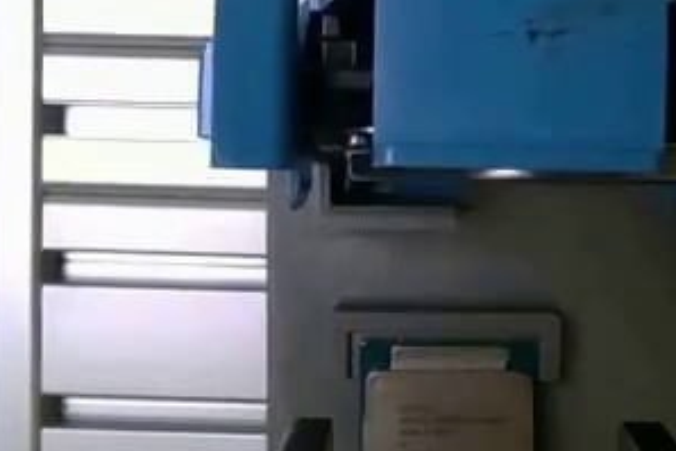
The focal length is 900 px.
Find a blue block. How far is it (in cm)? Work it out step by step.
Position in the image: (520, 48)
Edge pixels: (377, 52), (665, 59)
Apparent size = √((665 − 377)² + (59 − 52)²) = 288 px
Actual size ≈ 2.5 cm
Distance from the camera = focal length × actual size / apparent size = 900 × 2.5 / 288 = 7.8 cm
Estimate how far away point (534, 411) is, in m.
0.224
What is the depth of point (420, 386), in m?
0.219
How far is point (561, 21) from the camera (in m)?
0.077
